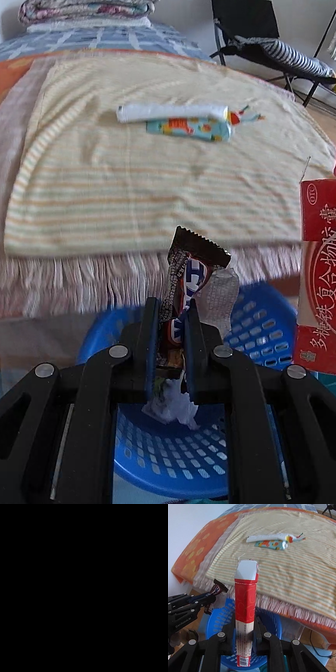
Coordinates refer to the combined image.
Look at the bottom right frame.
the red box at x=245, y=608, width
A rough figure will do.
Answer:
2 centimeters
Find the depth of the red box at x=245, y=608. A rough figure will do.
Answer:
It's roughly 8 centimeters from the lens.
